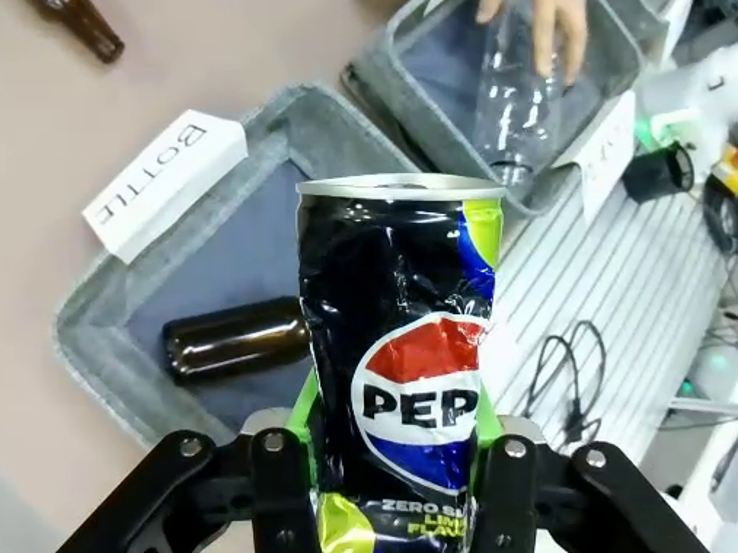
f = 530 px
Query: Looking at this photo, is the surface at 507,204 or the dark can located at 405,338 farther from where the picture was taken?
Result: The surface at 507,204
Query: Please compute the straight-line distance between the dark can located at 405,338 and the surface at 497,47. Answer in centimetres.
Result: About 53.0 cm
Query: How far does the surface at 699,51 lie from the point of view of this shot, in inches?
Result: About 70.5 in
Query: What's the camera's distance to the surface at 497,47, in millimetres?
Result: About 549 mm
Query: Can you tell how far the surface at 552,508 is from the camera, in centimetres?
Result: About 10.6 cm
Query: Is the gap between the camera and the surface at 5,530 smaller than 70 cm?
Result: Yep
